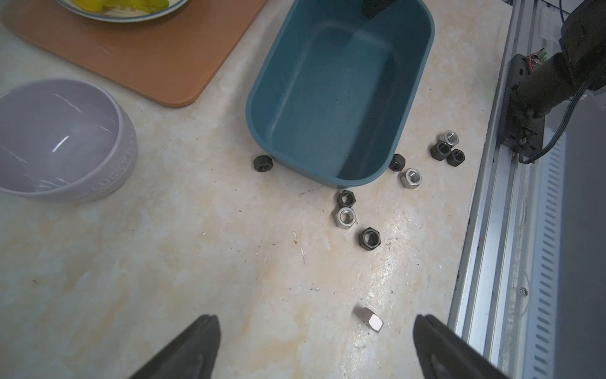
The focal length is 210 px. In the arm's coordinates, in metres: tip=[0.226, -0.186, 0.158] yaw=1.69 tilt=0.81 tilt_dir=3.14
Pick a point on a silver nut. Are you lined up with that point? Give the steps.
Silver nut: at (346, 215)
Going straight down, the gripper lands at: (293, 296)
Offset right in the image ≈ 0.064 m
Offset up in the image ≈ 0.088 m
Image right, in the arm's axes = (cos(yaw), sin(yaw)) = (cos(1.69), sin(1.69)) = (-0.119, 0.993)
Image up, in the arm's axes = (-sin(yaw), cos(yaw)) = (-0.993, -0.119)
Move = offset right * image right + offset up * image up = 0.064 * (-0.119, 0.993) + 0.088 * (-0.993, -0.119) = (-0.095, 0.053) m
Target = tip + move = (0.226, -0.186) + (-0.095, 0.053) = (0.131, -0.133) m
Distance to move = sqrt((-0.095)^2 + 0.053^2) = 0.109 m
Lined up (within 0.02 m)? 0.109 >= 0.02, so no
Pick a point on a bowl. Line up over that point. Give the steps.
Bowl: at (68, 137)
Going straight down, the gripper lands at: (293, 296)
Offset right in the image ≈ -0.239 m
Offset up in the image ≈ 0.148 m
Image right, in the arm's axes = (cos(yaw), sin(yaw)) = (cos(1.69), sin(1.69)) = (-0.119, 0.993)
Image up, in the arm's axes = (-sin(yaw), cos(yaw)) = (-0.993, -0.119)
Move = offset right * image right + offset up * image up = -0.239 * (-0.119, 0.993) + 0.148 * (-0.993, -0.119) = (-0.119, -0.255) m
Target = tip + move = (0.226, -0.186) + (-0.119, -0.255) = (0.107, -0.441) m
Distance to move = sqrt((-0.119)^2 + (-0.255)^2) = 0.281 m
Lined up before the move (within 0.02 m)? 0.281 >= 0.02, so no
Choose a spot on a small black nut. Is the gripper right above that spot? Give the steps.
Small black nut: at (264, 163)
Going straight down, the gripper lands at: (293, 296)
Offset right in the image ≈ -0.040 m
Offset up in the image ≈ 0.141 m
Image right, in the arm's axes = (cos(yaw), sin(yaw)) = (cos(1.69), sin(1.69)) = (-0.119, 0.993)
Image up, in the arm's axes = (-sin(yaw), cos(yaw)) = (-0.993, -0.119)
Move = offset right * image right + offset up * image up = -0.040 * (-0.119, 0.993) + 0.141 * (-0.993, -0.119) = (-0.135, -0.056) m
Target = tip + move = (0.226, -0.186) + (-0.135, -0.056) = (0.091, -0.242) m
Distance to move = sqrt((-0.135)^2 + (-0.056)^2) = 0.146 m
Lined up (within 0.02 m)? 0.146 >= 0.02, so no
